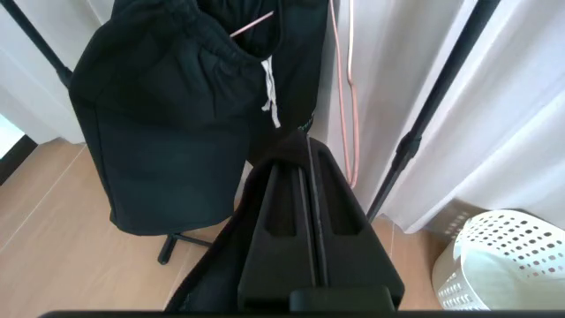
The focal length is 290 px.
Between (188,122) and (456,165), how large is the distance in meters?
0.761

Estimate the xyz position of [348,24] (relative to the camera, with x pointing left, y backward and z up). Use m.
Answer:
(-0.131, -0.557, 0.263)

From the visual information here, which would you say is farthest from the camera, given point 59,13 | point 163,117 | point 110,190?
point 59,13

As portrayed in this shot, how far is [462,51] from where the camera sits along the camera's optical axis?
35.1cm

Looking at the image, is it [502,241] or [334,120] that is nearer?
[334,120]

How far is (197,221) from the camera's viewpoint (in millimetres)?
607

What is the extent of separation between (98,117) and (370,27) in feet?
1.697

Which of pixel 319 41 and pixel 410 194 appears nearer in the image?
pixel 319 41

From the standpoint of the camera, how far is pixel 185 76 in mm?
390

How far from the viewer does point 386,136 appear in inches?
32.11

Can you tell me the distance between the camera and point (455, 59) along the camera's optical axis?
36.1 centimetres

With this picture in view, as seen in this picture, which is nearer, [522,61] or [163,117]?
[163,117]

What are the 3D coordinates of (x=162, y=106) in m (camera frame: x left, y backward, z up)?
(0.162, -0.396, 0.073)

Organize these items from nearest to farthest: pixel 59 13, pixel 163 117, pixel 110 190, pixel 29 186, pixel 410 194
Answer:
pixel 163 117, pixel 110 190, pixel 59 13, pixel 410 194, pixel 29 186

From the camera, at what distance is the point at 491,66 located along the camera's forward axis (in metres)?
0.612

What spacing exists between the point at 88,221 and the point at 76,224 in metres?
0.057

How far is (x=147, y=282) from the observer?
121.6 cm

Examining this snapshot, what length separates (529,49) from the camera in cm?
54.2

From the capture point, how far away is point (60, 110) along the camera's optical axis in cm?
130.2

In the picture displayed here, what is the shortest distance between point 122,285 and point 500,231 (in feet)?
4.984

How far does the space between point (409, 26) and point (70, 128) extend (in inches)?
61.87

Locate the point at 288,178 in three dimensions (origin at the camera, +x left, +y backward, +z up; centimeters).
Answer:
(-0.3, -10.5, -0.7)

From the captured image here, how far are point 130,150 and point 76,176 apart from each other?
1.393 meters
